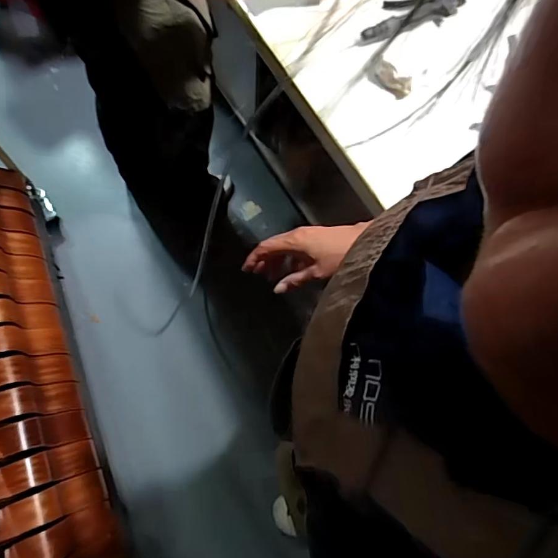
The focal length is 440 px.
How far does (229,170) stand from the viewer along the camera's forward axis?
1.564 m

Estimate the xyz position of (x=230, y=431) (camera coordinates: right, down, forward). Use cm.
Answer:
(-15.3, 47.7, 137.1)

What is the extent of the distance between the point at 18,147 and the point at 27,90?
225 mm

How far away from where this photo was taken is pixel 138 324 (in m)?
1.380

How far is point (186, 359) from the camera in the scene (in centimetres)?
140.4

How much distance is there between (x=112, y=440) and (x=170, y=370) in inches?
10.21

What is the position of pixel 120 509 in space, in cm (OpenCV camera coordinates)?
(-42.7, 61.8, 116.2)

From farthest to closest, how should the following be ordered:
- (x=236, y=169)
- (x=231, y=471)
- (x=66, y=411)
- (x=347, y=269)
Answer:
1. (x=236, y=169)
2. (x=231, y=471)
3. (x=66, y=411)
4. (x=347, y=269)

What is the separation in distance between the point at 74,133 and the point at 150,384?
41.84 inches

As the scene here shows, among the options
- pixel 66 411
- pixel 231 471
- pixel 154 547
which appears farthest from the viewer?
pixel 231 471

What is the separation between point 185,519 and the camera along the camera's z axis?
1229 mm

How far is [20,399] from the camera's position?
3.046 ft

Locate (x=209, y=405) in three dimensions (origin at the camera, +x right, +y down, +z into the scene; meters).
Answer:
(-0.223, 0.400, 1.385)

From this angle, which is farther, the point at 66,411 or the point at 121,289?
the point at 121,289

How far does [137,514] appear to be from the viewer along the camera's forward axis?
3.902 feet

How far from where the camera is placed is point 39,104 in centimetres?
161.8

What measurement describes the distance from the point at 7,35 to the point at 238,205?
122.5 cm

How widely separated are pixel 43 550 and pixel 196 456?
1.718 feet

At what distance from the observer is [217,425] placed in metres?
1.371

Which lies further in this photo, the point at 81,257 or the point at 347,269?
the point at 81,257

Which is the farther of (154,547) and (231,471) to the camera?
(231,471)

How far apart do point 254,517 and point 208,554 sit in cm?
15.8

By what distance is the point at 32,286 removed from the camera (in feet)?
3.722
